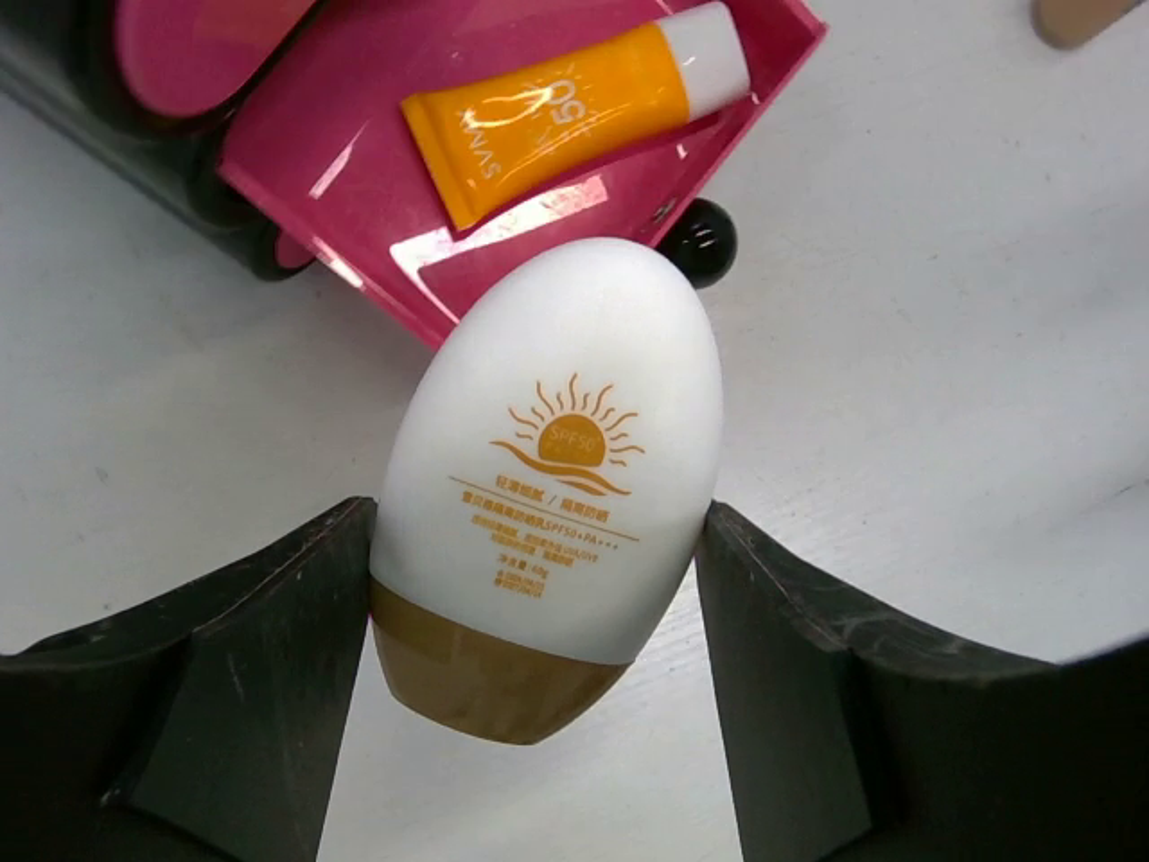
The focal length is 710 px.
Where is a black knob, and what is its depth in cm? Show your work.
Location: (701, 243)
Edges: (679, 219), (729, 268)
Size in the image = √((729 - 679)² + (268 - 219)²) = 70 px
Real size ≈ 2.4 cm
Depth = focal length × real size / size in the image = 710 × 2.4 / 70 = 24.3 cm
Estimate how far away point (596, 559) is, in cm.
12.6
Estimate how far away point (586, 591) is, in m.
0.126
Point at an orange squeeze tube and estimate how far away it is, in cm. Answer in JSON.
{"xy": [499, 135], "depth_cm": 22.8}
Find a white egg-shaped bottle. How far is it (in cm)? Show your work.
Location: (548, 485)
Edges: (463, 729), (632, 242)
Size in the image = √((632 - 463)² + (729 - 242)²) = 515 px
Real size ≈ 9.7 cm
Depth = focal length × real size / size in the image = 710 × 9.7 / 515 = 13.4 cm
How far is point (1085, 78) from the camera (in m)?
0.356
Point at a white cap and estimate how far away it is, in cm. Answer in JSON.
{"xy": [701, 35], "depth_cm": 23.9}
